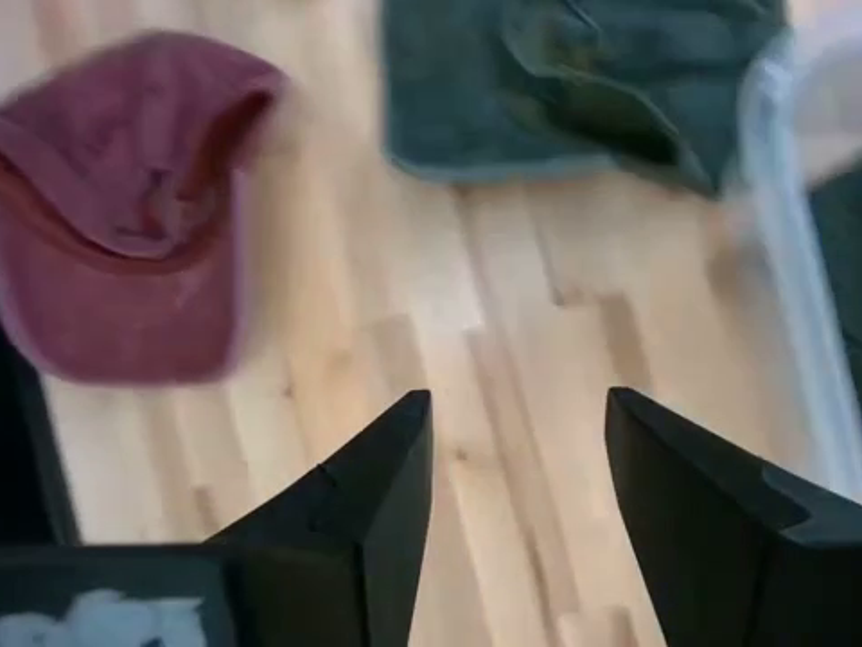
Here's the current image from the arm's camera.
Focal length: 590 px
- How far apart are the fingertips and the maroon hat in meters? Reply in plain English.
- The distance from the fingertips to the maroon hat is 0.391 m.
